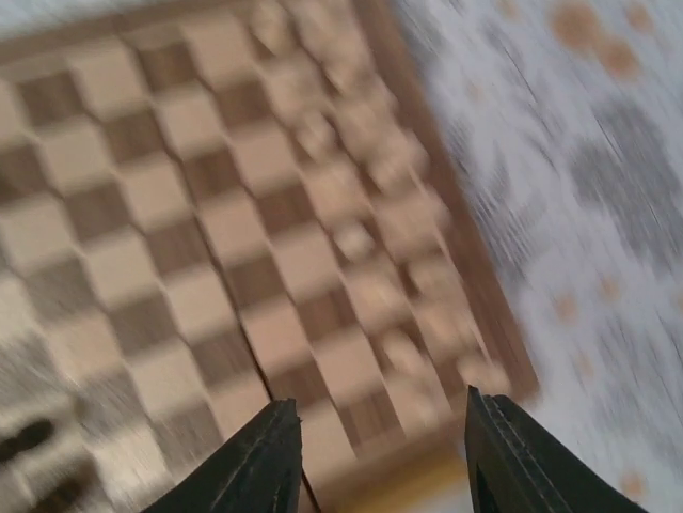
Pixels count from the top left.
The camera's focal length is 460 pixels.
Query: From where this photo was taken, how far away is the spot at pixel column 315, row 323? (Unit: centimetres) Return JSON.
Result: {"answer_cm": 25.0}
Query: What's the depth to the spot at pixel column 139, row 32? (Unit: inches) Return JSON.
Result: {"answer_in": 9.9}
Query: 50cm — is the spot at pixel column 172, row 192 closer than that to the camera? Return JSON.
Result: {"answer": true}
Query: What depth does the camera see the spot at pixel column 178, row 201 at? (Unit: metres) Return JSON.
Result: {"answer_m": 0.247}
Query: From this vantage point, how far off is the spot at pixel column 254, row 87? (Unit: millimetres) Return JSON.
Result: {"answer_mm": 256}
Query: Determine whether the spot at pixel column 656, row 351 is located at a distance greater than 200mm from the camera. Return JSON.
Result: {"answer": true}
